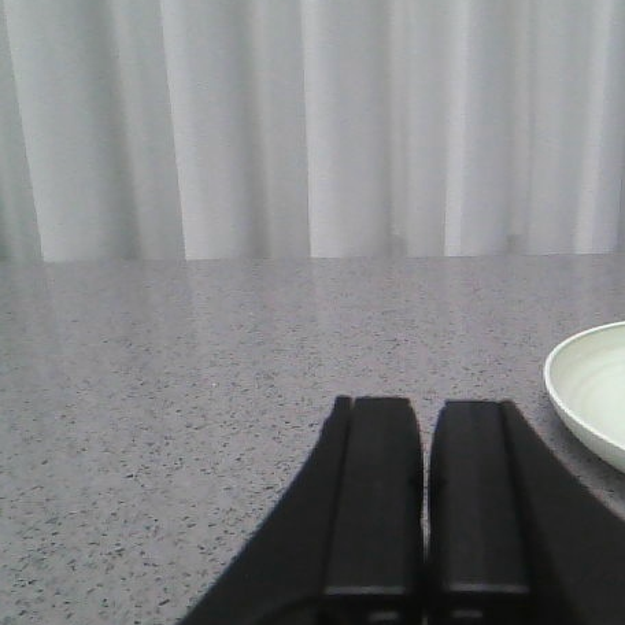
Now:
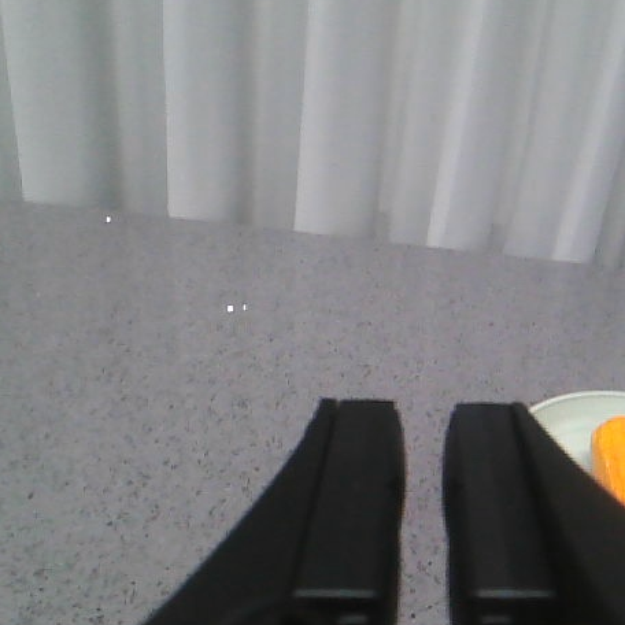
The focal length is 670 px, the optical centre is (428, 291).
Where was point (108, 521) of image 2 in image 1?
[127, 471]
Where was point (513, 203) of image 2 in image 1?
[526, 206]
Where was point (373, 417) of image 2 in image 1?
on the gripper
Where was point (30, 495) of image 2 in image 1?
[43, 459]
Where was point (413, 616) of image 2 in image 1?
hidden
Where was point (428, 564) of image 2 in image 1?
hidden
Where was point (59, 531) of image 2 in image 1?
[73, 482]
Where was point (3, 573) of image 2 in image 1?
[9, 520]
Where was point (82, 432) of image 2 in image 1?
[99, 410]
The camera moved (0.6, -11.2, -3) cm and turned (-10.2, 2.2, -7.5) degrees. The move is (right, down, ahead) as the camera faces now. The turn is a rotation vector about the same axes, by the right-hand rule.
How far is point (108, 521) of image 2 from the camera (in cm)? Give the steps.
Same point in image 1: (127, 471)
Lens distortion: small
With the camera's turn undone = (127, 471) rotated by (10.2, -2.2, 7.5) degrees = (91, 308)
Disparity in y = 308 - 521 = -213 px
Pixels from centre = 308 - 291 = 17 px
Depth = (focal length × move down - pixels from centre × move ahead) / disparity = (670 × (-11.2) - 17 × (-3)) / (-213) = (-7504 - (-51)) / (-213) = -7453 / (-213) = 35.0 cm
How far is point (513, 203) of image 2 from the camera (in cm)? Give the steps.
Same point in image 1: (526, 206)
Lens distortion: small
With the camera's turn undone = (526, 206) rotated by (10.2, -2.2, 7.5) degrees = (522, 94)
Disparity in y = 94 - 203 = -109 px
Pixels from centre = 94 - 291 = -197 px
Depth = (focal length × move down - pixels from centre × move ahead) / disparity = (670 × (-11.2) - (-197) × (-3)) / (-109) = (-7504 - 591) / (-109) = -8095 / (-109) = 74.3 cm
